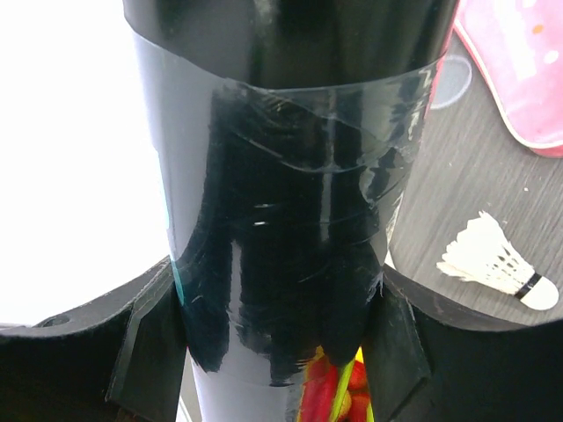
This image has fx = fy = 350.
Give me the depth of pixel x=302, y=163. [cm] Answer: 6.4 cm
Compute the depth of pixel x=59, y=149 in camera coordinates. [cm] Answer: 57.2 cm
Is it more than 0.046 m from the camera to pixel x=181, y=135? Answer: yes
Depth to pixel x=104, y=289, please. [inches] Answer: 27.7 in
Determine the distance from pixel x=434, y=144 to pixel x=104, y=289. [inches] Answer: 26.2 in
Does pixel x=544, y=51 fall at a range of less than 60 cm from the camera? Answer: yes
